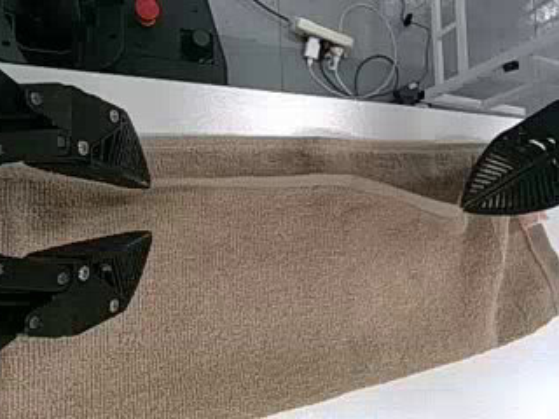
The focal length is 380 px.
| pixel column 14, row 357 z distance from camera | 7.3 inches |
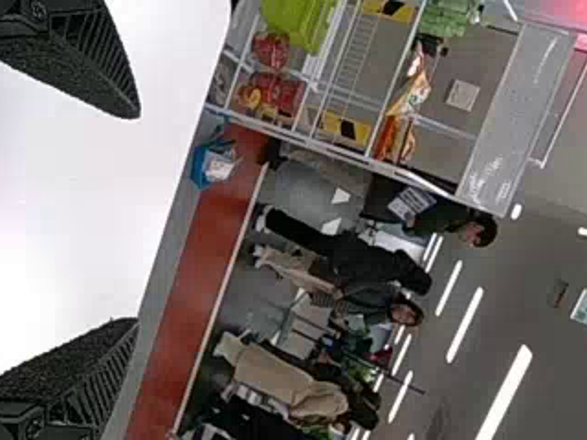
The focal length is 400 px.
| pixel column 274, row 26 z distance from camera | 57.1 inches |
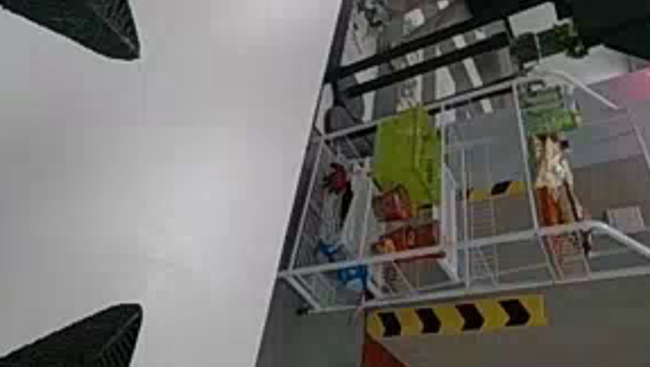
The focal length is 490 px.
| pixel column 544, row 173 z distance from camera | 57.5 inches |
